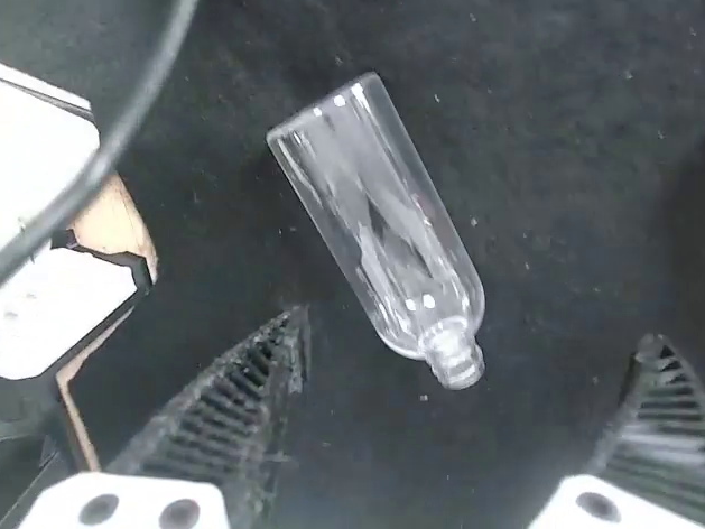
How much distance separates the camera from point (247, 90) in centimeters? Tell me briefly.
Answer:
Close to 17.8 cm.
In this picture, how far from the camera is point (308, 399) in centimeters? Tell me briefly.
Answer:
The camera is 21.6 cm from point (308, 399).
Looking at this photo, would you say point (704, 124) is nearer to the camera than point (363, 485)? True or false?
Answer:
True
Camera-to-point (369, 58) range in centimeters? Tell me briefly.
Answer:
Close to 17.6 cm.
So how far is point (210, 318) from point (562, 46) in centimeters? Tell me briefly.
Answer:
Approximately 16.5 cm.
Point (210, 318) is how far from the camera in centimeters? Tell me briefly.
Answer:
It's about 20.3 cm away.
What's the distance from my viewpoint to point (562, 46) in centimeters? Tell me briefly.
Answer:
Roughly 17.9 cm from the viewpoint.
